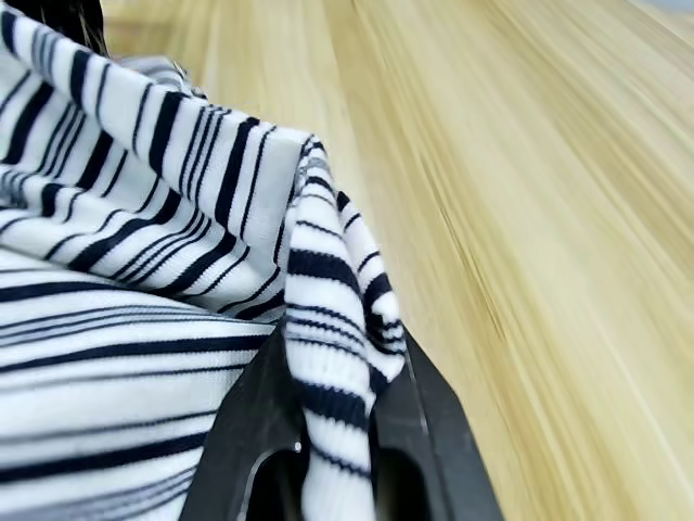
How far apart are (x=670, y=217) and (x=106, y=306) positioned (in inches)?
11.28

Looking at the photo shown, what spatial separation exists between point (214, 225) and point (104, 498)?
0.240 ft

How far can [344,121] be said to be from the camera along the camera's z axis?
0.20 m

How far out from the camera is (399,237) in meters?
0.15

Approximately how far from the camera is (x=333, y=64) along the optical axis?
0.23 metres

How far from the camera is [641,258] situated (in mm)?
171

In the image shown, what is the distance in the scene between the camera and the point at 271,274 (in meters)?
0.10

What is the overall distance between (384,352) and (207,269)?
0.195 feet

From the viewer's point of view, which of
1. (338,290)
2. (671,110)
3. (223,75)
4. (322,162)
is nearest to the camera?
(338,290)

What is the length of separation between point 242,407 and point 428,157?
17.2 cm

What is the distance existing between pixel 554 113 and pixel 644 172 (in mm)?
74

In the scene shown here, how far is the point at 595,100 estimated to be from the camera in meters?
0.28

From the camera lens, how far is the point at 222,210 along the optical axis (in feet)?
0.34

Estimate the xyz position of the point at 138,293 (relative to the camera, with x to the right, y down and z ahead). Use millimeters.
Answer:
(-57, 4, 90)

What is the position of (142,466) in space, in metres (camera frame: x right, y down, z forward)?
(-0.043, 0.040, 0.070)

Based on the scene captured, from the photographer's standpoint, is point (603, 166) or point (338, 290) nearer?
point (338, 290)

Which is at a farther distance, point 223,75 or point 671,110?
point 671,110

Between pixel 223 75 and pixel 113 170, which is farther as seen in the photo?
pixel 223 75

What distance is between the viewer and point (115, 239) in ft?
0.31

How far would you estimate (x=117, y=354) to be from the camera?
0.247 feet

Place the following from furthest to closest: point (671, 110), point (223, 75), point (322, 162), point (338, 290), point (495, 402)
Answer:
point (671, 110), point (223, 75), point (495, 402), point (322, 162), point (338, 290)

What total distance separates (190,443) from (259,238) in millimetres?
57

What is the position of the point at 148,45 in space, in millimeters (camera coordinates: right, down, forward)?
(-121, -142, 200)
